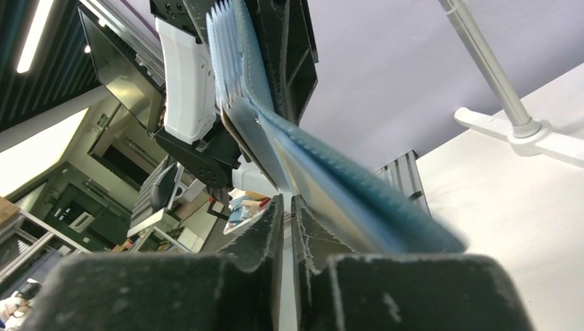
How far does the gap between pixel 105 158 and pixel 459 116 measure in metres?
5.296

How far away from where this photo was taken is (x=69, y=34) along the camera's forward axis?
124.36 inches

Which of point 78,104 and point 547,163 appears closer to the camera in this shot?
point 547,163

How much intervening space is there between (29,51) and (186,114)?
3510 mm

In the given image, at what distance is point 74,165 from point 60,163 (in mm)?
181

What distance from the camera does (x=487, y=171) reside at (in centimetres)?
50.1

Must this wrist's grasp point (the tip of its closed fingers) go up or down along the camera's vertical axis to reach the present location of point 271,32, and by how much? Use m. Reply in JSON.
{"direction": "up", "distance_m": 0.090}

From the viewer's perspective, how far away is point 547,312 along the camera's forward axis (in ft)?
1.031

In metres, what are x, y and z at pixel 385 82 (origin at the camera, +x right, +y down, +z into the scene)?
(0.203, -0.180, 0.635)

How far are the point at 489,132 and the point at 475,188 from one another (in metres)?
0.125

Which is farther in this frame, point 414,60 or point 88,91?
point 88,91

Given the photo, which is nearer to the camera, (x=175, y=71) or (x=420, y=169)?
(x=175, y=71)

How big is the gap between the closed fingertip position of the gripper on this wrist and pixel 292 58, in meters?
0.097

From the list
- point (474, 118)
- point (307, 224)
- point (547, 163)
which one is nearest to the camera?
point (307, 224)

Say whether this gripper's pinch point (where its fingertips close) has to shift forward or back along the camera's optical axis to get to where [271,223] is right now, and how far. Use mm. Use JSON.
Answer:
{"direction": "back", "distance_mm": 46}

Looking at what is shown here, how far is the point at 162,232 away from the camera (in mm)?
4469

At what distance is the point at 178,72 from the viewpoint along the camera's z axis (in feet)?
1.127

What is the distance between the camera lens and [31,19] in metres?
2.554

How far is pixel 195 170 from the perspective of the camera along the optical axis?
0.450m

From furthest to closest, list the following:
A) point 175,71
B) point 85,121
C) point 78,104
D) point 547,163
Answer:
1. point 85,121
2. point 78,104
3. point 547,163
4. point 175,71

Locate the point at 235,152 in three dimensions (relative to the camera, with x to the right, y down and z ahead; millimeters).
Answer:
(-84, -21, 450)

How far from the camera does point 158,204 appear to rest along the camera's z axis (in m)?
0.582

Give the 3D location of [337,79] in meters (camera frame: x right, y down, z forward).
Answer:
(0.103, -0.190, 0.651)

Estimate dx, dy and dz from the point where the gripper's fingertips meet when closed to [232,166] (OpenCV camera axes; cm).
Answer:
(-8.3, -1.7, 28.7)

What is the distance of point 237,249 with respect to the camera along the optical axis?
0.080 m

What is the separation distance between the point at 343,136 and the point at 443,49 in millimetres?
276

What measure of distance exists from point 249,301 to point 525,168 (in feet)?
1.793
